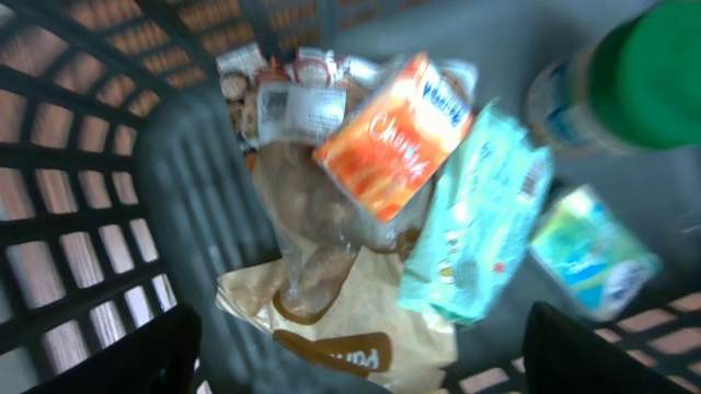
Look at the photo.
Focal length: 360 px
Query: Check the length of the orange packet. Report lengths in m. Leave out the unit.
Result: 0.077
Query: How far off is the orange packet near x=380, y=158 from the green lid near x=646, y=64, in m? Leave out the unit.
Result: 0.124
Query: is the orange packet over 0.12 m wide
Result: no
